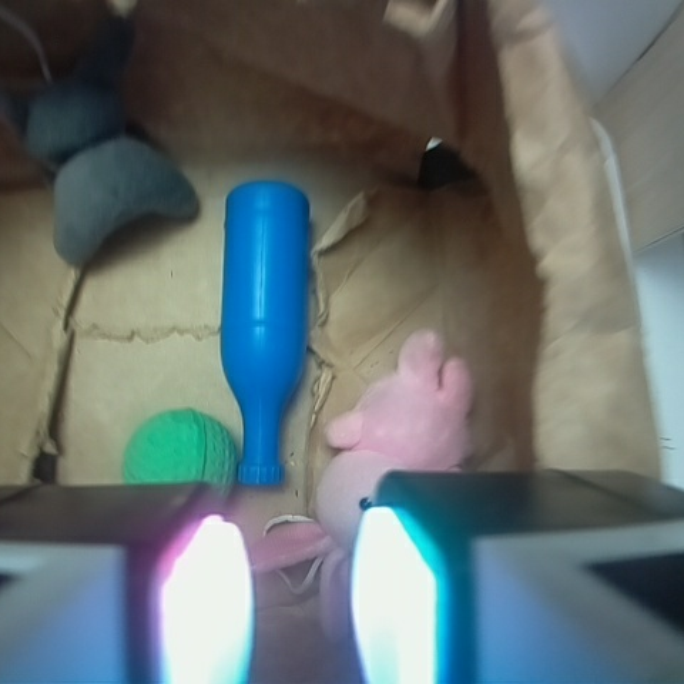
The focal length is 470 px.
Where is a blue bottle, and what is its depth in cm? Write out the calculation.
Location: (265, 260)
Edge pixels: (259, 485), (269, 182)
Size in the image = sqrt((269 - 259)^2 + (485 - 182)^2) = 303 px
True size ≈ 12.0 cm
Distance from the camera = focal length * true size / size in the image = 470 * 12.0 / 303 = 18.6 cm
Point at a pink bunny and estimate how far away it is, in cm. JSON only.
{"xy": [408, 421], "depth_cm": 17.5}
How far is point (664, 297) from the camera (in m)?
0.216
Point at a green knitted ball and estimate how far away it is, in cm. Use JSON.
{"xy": [183, 445], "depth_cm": 16.8}
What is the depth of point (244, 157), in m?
0.210
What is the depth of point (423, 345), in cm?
18.7
